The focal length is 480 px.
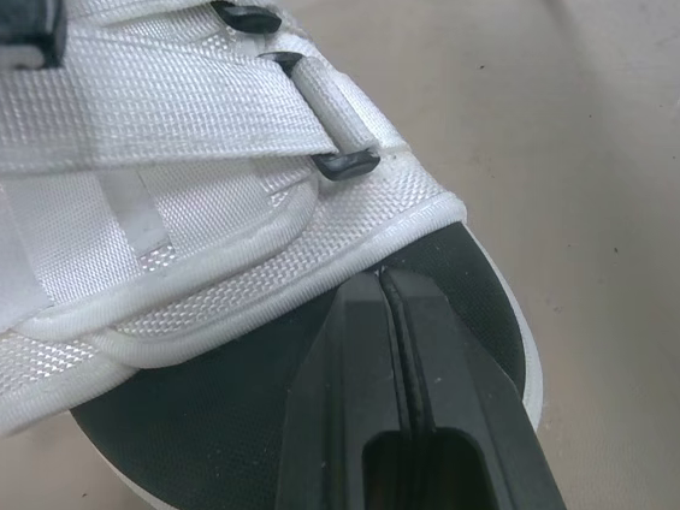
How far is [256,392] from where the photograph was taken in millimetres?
87

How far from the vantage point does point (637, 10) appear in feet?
0.49

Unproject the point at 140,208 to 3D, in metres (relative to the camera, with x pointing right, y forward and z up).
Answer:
(-0.040, 0.094, 0.009)

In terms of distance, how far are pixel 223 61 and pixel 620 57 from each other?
11.9 centimetres

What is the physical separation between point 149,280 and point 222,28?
0.169 ft

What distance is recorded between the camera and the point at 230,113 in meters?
0.08

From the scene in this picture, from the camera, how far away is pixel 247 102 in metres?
0.09

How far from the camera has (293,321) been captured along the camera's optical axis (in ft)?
0.30

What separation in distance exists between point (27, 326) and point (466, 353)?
84mm

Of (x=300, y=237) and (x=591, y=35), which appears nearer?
(x=300, y=237)

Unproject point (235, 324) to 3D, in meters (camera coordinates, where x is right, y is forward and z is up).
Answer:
(-0.020, 0.091, -0.013)

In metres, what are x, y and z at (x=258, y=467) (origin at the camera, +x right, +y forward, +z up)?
(-0.015, 0.083, -0.038)

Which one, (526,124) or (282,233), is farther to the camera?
(526,124)

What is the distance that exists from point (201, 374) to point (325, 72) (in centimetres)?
6.6

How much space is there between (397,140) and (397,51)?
69 millimetres

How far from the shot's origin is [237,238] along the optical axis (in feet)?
0.30

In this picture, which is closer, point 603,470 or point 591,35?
point 603,470

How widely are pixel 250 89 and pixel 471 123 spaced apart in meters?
0.07

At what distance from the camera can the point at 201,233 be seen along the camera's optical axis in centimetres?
9.2

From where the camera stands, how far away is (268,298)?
3.63 inches

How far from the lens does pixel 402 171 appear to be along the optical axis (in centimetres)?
10.4
